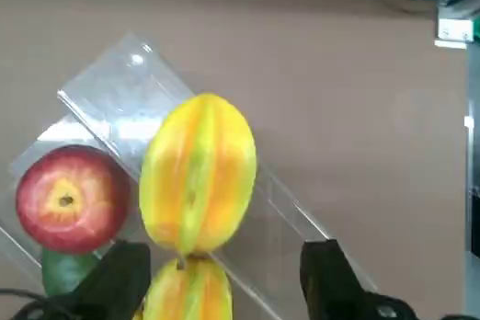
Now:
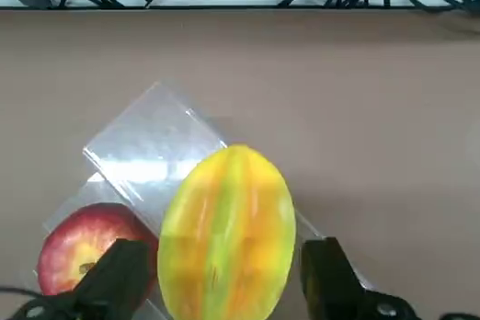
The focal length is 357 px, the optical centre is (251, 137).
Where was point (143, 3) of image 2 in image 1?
out of view
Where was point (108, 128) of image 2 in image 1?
[82, 74]
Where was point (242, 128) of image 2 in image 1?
[199, 84]
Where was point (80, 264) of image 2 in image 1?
[59, 197]
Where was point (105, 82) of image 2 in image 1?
[61, 30]
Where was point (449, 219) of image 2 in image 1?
[373, 170]
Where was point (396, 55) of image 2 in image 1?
[340, 25]
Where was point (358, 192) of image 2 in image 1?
[300, 146]
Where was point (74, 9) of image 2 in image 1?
out of view
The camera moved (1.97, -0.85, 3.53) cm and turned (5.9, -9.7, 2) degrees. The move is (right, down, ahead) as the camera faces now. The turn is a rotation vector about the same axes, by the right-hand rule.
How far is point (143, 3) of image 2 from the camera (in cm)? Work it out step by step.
Same point in image 1: out of view, so can't triangulate
Depth by eye ≈ 41.4 cm
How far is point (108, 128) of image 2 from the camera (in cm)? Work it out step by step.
Same point in image 1: (82, 74)
Lens distortion: small
Without the rotation = (82, 74) rotated by (-5.9, 9.7, -2) degrees = (151, 119)
Disparity in x = 151 − 108 = 43 px
Pixels from centre = 151 − 251 = -100 px
Depth = (focal length × move right − pixels from centre × move ahead) ÷ disparity = (357 × 1.97 − (-100) × 3.53) ÷ 43 = (703.29 − (-353)) ÷ 43 = 1056.29 ÷ 43 = 24.6 cm
